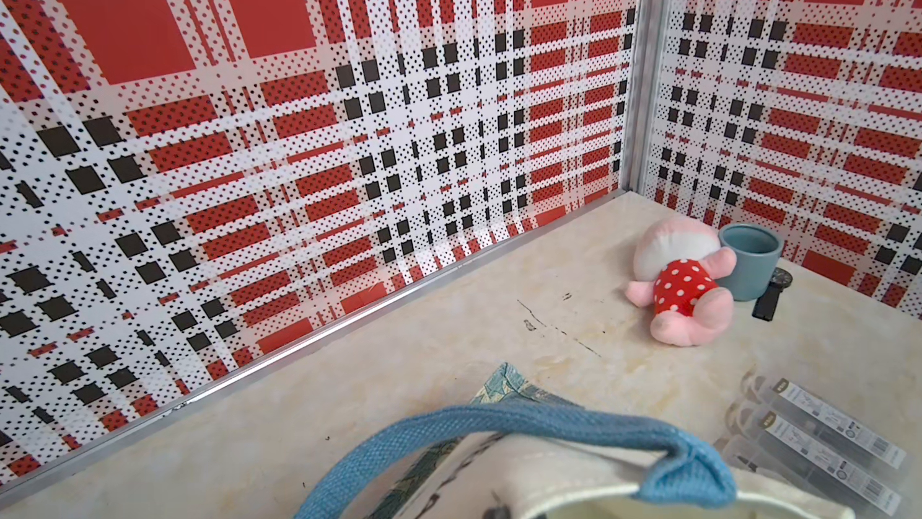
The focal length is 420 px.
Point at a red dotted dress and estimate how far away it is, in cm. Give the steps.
Location: (684, 281)
Endpoints: (660, 312), (701, 266)
Apparent span = sqrt((701 - 660)**2 + (312 - 266)**2) = 62 px
True span ~ 7.1 cm
Distance from the camera = focal length * true span / apparent span = 420 * 7.1 / 62 = 48.1 cm
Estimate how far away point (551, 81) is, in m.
0.651
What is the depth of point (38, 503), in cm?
41.6
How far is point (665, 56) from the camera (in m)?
0.710
